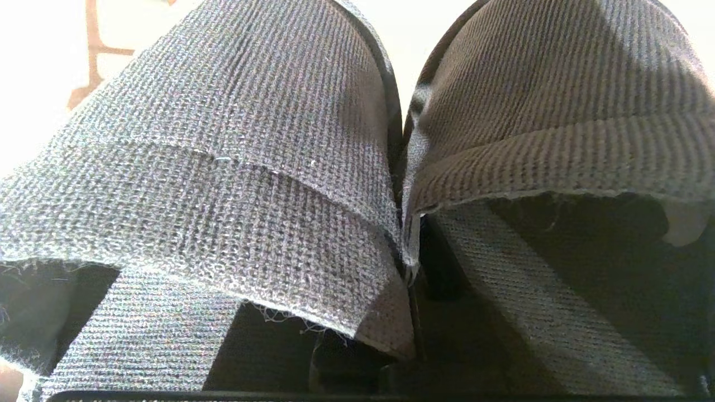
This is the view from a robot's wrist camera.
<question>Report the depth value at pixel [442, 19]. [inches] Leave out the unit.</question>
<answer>15.5</answer>
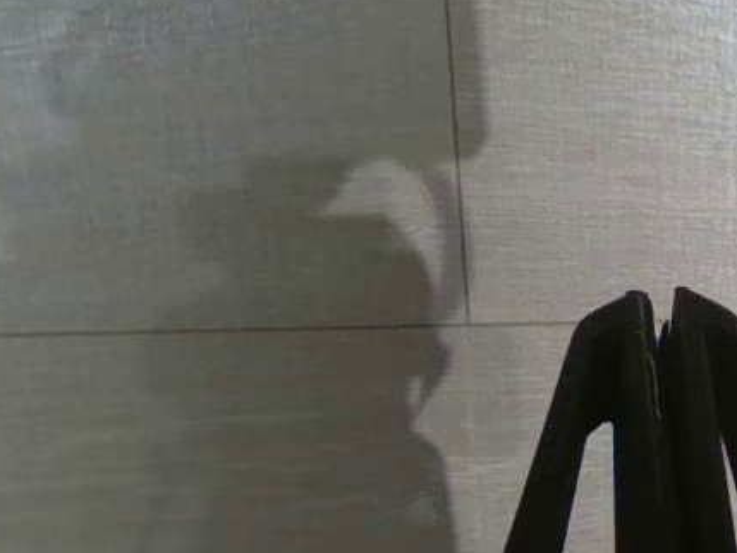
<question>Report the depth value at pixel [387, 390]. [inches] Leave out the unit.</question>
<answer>18.4</answer>
